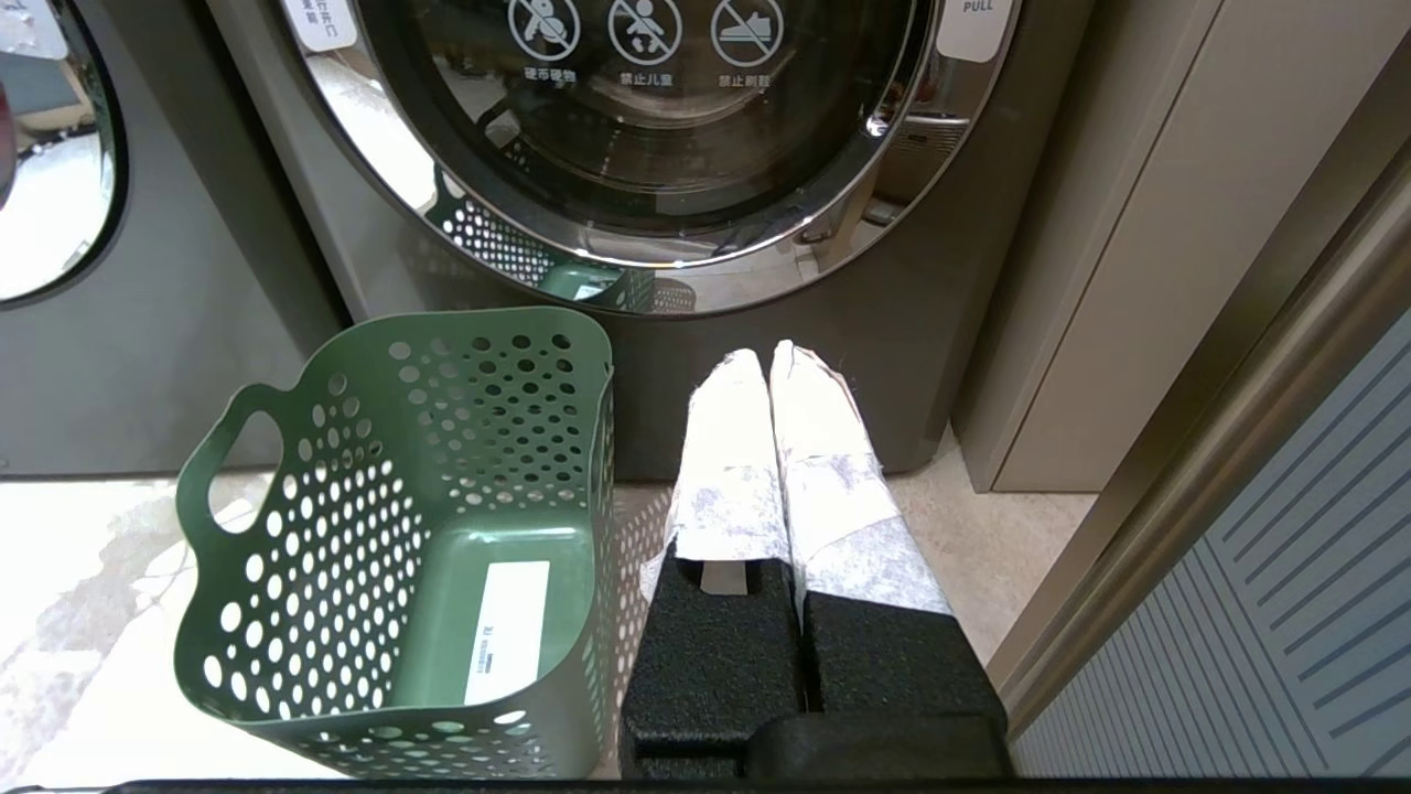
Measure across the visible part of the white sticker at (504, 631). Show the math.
Real span ≈ 7.1 cm
Endpoints: (477, 628), (541, 637)
Span in the image = √((541 - 477)² + (637 - 628)²) = 65 px
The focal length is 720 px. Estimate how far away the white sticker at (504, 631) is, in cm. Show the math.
Distance = focal length · real span / span in the image = 720 · 7.1 / 65 = 78.6 cm
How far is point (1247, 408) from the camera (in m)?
0.324
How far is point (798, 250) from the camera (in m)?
0.628
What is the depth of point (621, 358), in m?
0.760
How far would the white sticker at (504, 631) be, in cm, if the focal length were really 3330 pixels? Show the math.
Distance = focal length · real span / span in the image = 3330 · 7.1 / 65 = 363.7 cm
